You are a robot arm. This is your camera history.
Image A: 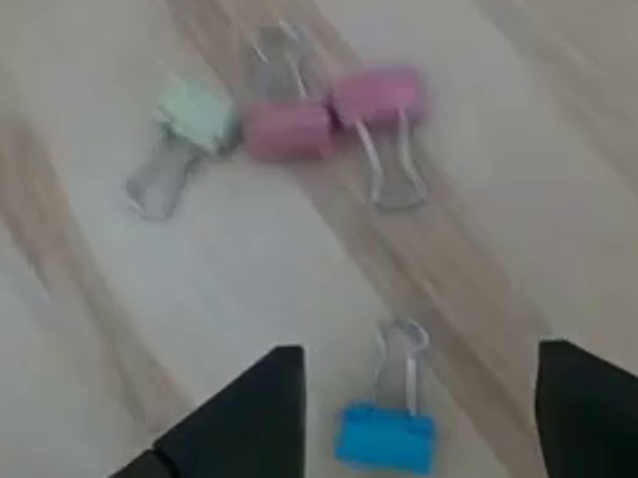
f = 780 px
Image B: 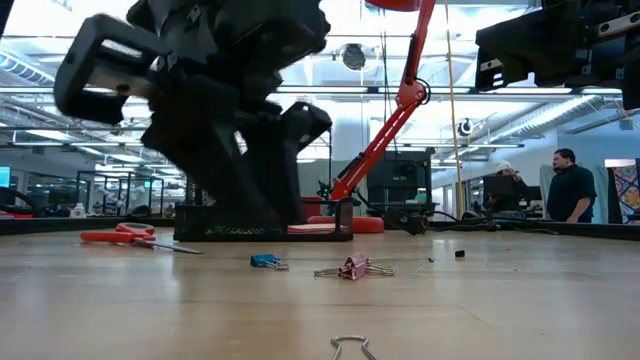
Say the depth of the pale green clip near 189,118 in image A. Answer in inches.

5.4 inches

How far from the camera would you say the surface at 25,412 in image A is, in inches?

5.2 inches

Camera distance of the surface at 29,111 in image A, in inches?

5.5 inches

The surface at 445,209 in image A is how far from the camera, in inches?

5.2 inches

